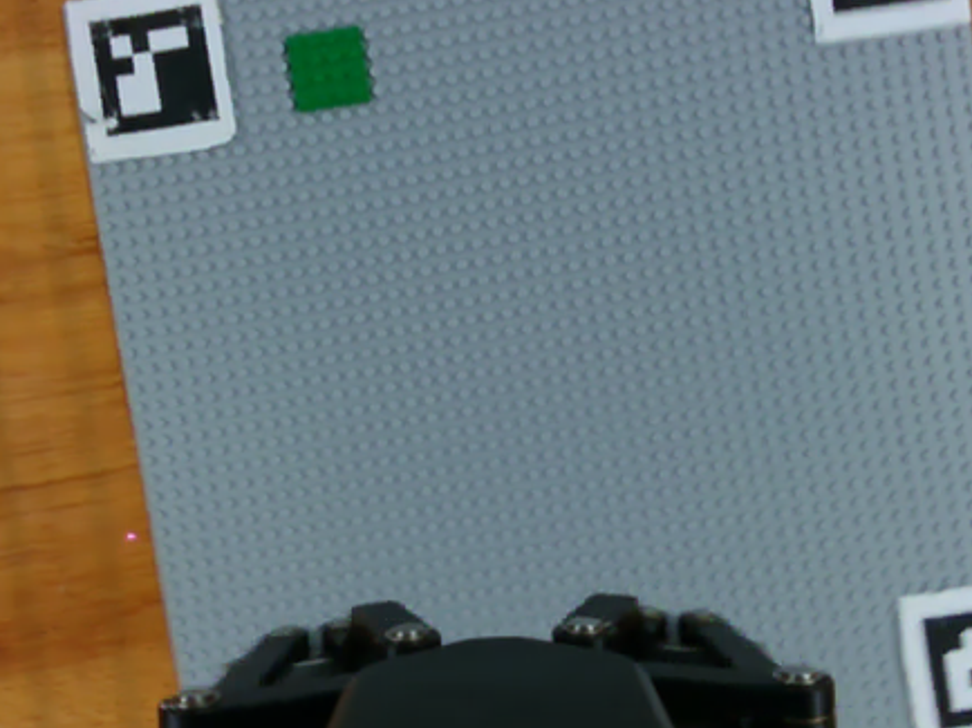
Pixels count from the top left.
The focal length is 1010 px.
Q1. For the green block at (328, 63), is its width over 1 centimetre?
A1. yes

